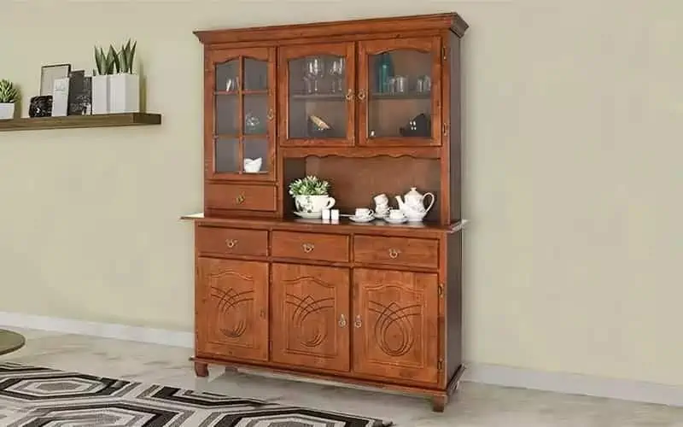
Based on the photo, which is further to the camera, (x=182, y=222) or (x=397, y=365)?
(x=182, y=222)

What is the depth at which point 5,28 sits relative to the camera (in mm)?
5125

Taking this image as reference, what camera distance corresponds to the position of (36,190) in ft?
16.7

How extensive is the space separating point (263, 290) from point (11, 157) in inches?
92.0

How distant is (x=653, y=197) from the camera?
363 cm

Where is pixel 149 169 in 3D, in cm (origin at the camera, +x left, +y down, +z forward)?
(117, -27, 472)

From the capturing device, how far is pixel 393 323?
3.60m

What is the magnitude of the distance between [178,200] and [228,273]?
899 mm

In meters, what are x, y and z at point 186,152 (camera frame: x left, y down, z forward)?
(0.92, -0.36, 4.61)

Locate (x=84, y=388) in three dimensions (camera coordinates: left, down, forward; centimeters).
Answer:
(128, 87, 385)

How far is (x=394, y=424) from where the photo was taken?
3.40 metres

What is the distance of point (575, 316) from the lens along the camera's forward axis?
3805mm

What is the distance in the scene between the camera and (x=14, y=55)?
5.09 metres

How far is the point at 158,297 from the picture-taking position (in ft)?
15.6

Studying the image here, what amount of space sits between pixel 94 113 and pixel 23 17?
3.32 feet

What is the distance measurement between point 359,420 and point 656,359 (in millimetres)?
1463

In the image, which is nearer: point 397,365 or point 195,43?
point 397,365

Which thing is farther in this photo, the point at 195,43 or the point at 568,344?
the point at 195,43

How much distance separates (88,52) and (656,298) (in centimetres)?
359

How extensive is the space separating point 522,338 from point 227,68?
205 centimetres

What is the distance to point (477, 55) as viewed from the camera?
391 centimetres
